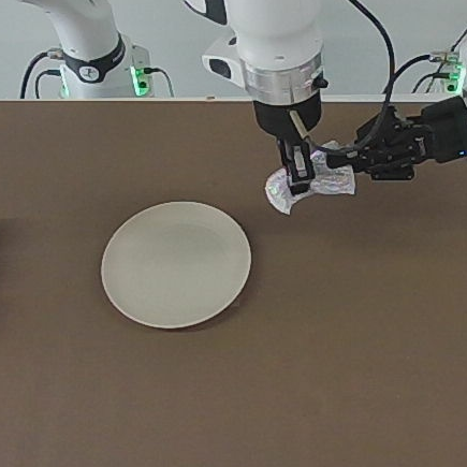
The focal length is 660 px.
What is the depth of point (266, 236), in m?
1.067
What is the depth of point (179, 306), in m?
0.983
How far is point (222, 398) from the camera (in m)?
0.908
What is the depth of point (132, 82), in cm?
135.4
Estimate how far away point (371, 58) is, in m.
1.971
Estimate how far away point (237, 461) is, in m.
0.860
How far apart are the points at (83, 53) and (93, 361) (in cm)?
61.8
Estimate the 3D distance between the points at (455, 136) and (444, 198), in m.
0.353
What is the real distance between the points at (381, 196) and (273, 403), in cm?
40.2
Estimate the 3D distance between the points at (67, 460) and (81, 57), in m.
0.753
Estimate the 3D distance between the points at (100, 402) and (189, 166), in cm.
43.3
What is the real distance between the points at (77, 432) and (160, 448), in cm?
11.4
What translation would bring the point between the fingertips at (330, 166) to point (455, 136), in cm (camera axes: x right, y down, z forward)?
14.6, -3.0, -5.6
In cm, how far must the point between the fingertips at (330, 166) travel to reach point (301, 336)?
27.5
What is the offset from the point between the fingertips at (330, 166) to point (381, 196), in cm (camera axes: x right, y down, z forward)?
10.1, 2.5, 28.4
